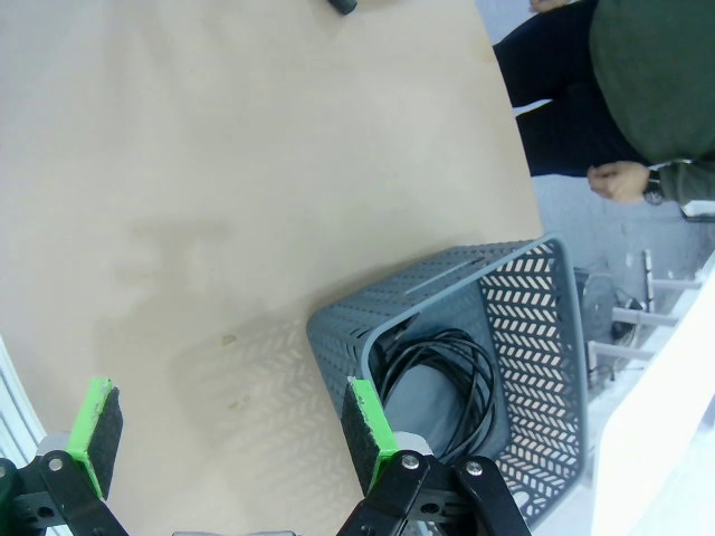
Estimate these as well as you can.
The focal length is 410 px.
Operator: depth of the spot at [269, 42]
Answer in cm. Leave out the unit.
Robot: 34
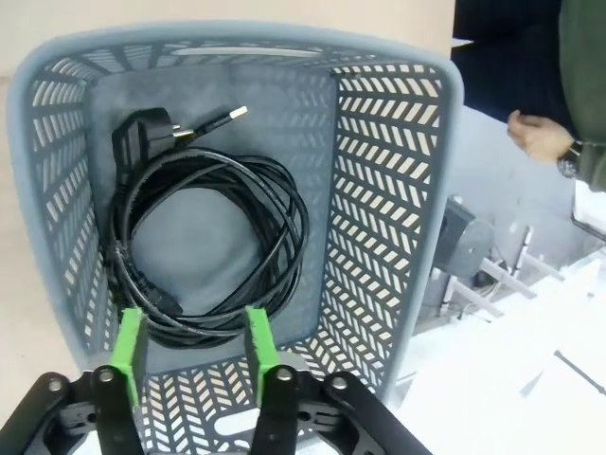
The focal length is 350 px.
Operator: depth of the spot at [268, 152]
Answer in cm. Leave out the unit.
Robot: 27
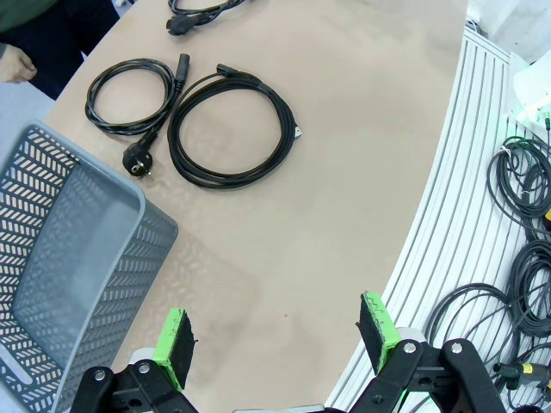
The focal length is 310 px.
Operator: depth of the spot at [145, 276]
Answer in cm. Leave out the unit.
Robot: 33
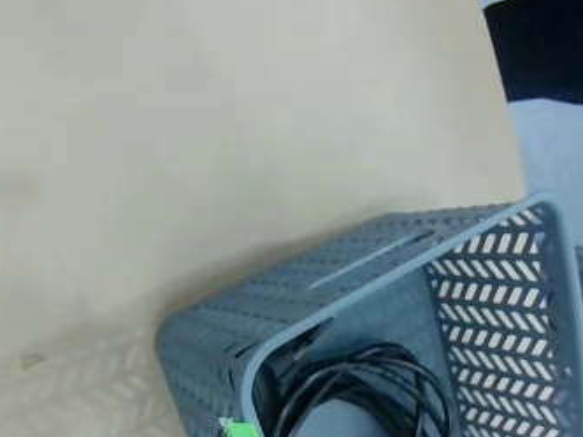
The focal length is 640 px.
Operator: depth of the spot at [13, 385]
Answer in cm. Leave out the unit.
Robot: 32
